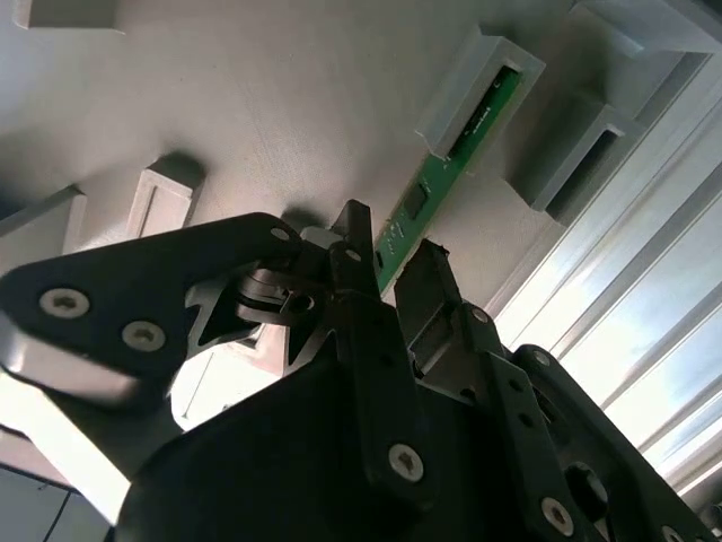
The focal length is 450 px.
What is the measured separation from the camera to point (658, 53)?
0.14 metres

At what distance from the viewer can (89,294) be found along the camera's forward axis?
72mm

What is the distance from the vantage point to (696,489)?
24.4 centimetres

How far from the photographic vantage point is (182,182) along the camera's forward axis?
15.2 cm

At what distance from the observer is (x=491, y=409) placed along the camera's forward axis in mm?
86

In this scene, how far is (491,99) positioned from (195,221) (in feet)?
0.36

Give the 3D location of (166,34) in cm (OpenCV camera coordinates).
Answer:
(-6.0, -7.3, 13.8)

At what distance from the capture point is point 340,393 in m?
0.08

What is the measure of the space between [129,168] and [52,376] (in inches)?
4.50

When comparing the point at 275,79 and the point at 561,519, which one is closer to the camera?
the point at 561,519

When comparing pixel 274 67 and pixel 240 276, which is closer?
pixel 240 276

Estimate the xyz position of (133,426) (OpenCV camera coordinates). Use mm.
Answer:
(-34, 24, 67)

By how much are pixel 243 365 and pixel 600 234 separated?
165 mm

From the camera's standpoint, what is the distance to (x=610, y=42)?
137 millimetres

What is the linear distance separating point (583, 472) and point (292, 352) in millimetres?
69

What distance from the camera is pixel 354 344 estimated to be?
0.08 metres

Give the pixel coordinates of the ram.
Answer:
[442,169]

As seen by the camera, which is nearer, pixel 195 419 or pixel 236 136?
pixel 236 136
